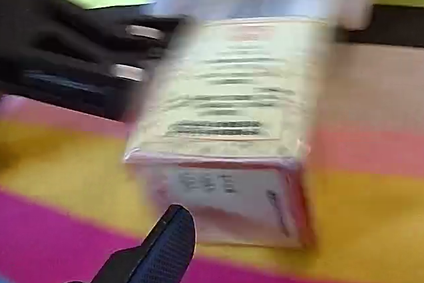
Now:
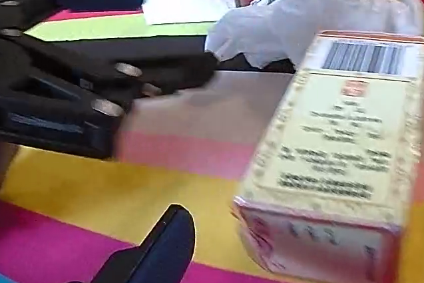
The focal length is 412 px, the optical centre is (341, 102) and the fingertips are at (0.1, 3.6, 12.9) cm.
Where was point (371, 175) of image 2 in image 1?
[266, 111]
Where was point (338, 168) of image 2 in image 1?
[233, 109]
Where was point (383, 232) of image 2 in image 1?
[279, 170]
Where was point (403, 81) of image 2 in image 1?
[314, 26]
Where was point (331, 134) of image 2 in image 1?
[230, 77]
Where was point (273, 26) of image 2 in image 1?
out of view
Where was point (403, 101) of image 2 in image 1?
[308, 46]
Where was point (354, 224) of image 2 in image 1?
[247, 164]
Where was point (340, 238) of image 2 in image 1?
[238, 184]
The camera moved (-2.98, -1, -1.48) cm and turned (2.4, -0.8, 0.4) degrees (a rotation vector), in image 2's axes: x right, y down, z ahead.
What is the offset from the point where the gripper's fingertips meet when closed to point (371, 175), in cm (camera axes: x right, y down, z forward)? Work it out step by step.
Same point in image 1: (266, 111)
Lens distortion: small
Without the rotation = (266, 111) rotated by (-2.4, 0.8, -0.4) degrees = (272, 129)
Disparity in x = 272 - 371 = -99 px
Pixels from centre = 272 - 341 = -69 px
Depth = (focal length * move right - pixels from centre * move ahead) / disparity = (412 * (-2.98) - (-69) * (-1.48)) / (-99) = (-1227.76 - 102.12) / (-99) = -1329.88 / (-99) = 13.4 cm
Right of the camera = (x - centre x) * depth / focal length = (371 - 341) * 13.4 / 412 = 1.0 cm
Down from the camera = (y - centre y) * depth / focal length = (175 - 102) * 13.4 / 412 = 2.4 cm
Offset = (right, down, depth) - fingertips = (1.0, 2.4, 13.4) - (0.1, 3.6, 12.9) = (0.9, -1.2, 0.5) cm
Between the fingers? maybe
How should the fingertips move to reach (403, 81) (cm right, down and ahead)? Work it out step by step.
Same point in image 1: (314, 26)
Lens distortion: small
Without the rotation = (314, 26) rotated by (-2.4, 0.8, -0.4) degrees = (319, 44)
Disparity in x = 319 - 403 = -84 px
Pixels from centre = 319 - 341 = -22 px
Depth = (focal length * move right - pixels from centre * move ahead) / disparity = (412 * (-2.98) - (-22) * (-1.48)) / (-84) = (-1227.76 - 32.56) / (-84) = -1260.32 / (-84) = 15.0 cm
Right of the camera = (x - centre x) * depth / focal length = (403 - 341) * 15.0 / 412 = 2.3 cm
Down from the camera = (y - centre y) * depth / focal length = (81 - 102) * 15.0 / 412 = -0.8 cm
Offset = (right, down, depth) - fingertips = (2.3, -0.8, 15.0) - (0.1, 3.6, 12.9) = (2.2, -4.4, 2.1) cm
Between the fingers? no
